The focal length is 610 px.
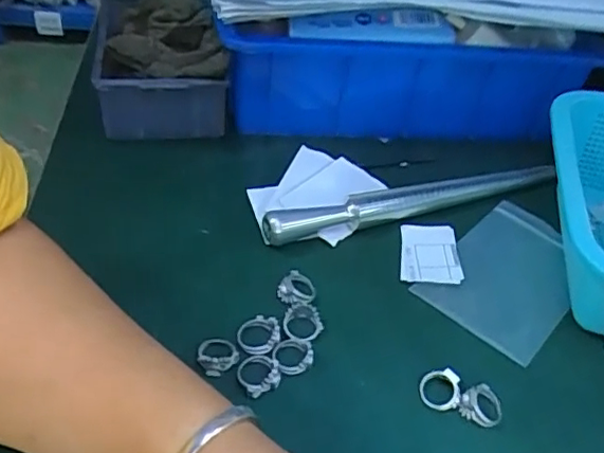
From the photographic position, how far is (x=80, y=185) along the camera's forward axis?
48.8cm

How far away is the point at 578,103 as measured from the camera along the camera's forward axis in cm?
40.9

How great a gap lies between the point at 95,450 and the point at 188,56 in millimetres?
317

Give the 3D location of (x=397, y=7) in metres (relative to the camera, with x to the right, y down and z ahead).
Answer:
(0.065, -0.150, 0.420)

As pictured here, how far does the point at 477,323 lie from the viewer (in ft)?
1.204

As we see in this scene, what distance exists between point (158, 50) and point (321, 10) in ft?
0.471

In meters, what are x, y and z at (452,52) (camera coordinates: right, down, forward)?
(0.110, -0.127, 0.449)

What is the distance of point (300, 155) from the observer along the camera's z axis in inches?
17.64

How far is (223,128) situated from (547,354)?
28.0cm

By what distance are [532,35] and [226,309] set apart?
29.6cm

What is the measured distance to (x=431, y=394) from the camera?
0.326 meters

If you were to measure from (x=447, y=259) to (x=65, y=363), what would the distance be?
24.1 centimetres

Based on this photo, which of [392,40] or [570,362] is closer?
[570,362]

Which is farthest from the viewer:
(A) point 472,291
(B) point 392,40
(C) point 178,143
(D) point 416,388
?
(C) point 178,143

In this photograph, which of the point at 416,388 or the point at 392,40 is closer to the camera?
the point at 416,388

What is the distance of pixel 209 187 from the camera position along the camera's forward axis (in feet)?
1.439

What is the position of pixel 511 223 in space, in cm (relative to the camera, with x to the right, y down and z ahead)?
(14.8, -0.2, 43.4)

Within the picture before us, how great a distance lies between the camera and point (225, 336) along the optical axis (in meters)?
0.342

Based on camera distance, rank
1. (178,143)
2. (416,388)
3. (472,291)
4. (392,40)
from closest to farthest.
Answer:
(416,388), (472,291), (392,40), (178,143)

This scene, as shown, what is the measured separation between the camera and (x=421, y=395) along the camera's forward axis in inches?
12.84

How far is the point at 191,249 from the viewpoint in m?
0.402

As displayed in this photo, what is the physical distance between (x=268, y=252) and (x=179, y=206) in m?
0.083

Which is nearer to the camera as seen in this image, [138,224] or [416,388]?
[416,388]
